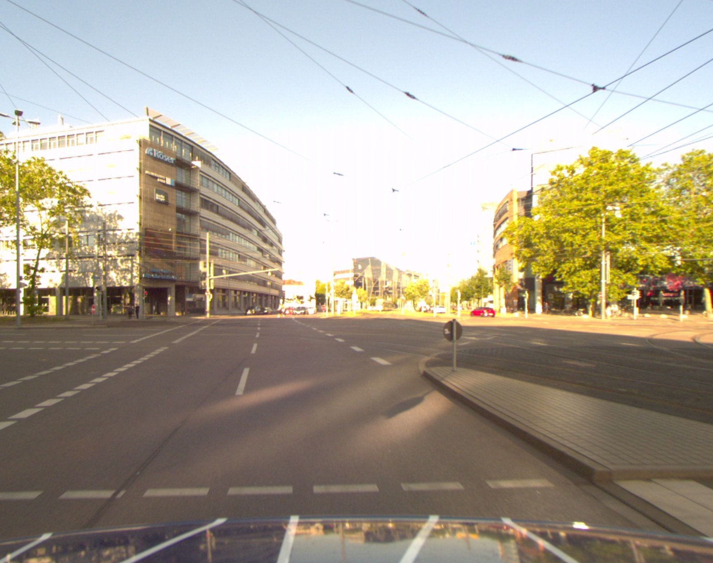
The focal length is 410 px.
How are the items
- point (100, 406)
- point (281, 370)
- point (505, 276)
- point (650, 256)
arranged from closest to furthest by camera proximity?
point (100, 406) → point (281, 370) → point (650, 256) → point (505, 276)

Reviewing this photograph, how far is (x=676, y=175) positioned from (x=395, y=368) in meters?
60.3

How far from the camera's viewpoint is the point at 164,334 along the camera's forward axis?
67.5 feet

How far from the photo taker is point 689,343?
1851 cm

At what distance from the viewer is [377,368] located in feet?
33.9

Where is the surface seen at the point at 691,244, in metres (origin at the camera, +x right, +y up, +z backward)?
(41.06, 4.26, -59.51)

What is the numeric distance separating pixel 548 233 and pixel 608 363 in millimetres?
48894

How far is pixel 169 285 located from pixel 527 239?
161 feet

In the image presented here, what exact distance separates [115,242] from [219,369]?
1855 inches

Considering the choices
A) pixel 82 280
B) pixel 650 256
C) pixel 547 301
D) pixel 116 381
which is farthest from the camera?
pixel 547 301

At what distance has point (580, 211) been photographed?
53707 mm

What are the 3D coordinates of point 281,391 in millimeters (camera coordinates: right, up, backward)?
(-1472, -2102, -7589)

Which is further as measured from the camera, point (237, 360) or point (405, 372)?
point (237, 360)

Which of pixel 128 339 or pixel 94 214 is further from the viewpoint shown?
pixel 94 214

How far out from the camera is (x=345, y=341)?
17.6 m

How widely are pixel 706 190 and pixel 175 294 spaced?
6518cm

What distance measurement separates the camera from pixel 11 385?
7813 millimetres

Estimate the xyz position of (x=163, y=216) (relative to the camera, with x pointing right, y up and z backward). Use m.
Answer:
(-24.64, 8.15, -49.53)

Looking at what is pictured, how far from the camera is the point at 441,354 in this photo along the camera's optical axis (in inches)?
530

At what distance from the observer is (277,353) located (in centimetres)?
1328

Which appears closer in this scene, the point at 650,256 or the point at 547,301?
the point at 650,256

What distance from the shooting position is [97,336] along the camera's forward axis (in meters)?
18.9

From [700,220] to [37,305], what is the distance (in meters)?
72.3
